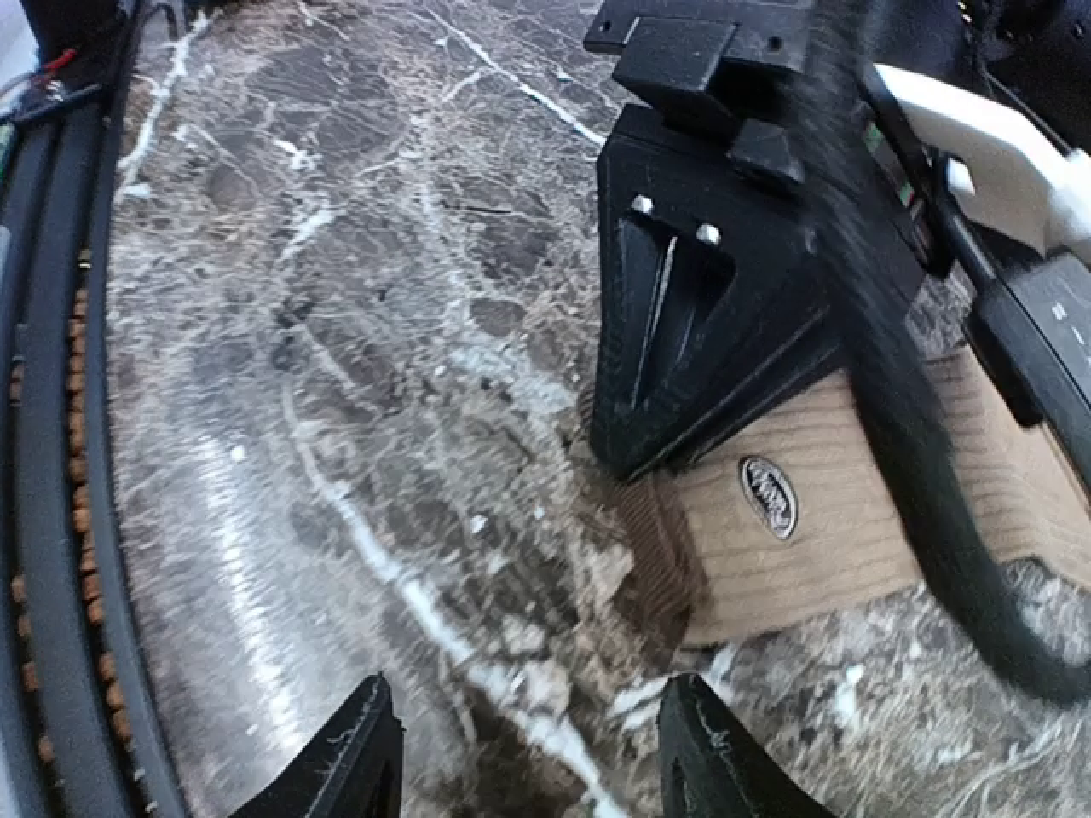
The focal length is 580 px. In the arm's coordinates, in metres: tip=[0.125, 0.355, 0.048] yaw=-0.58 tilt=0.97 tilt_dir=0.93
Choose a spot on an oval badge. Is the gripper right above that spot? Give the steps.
Oval badge: at (767, 486)
Spot straight below the gripper: (516, 709)
Offset right in the picture ≈ 0.071 m
Offset up in the picture ≈ 0.058 m
Picture right, in the arm's axes = (cos(yaw), sin(yaw)) = (cos(-0.58), sin(-0.58)) = (0.836, -0.548)
Picture up, in the arm's axes = (-sin(yaw), cos(yaw)) = (0.548, 0.836)
Move = offset right × picture right + offset up × picture up = 0.071 × (0.836, -0.548) + 0.058 × (0.548, 0.836) = (0.091, 0.010) m
Target = tip + move = (0.125, 0.355) + (0.091, 0.010) = (0.216, 0.365) m
Distance to move = √(0.091² + 0.010²) = 0.092 m
Lined up (within 0.02 m)? 0.092 ≥ 0.02, so no
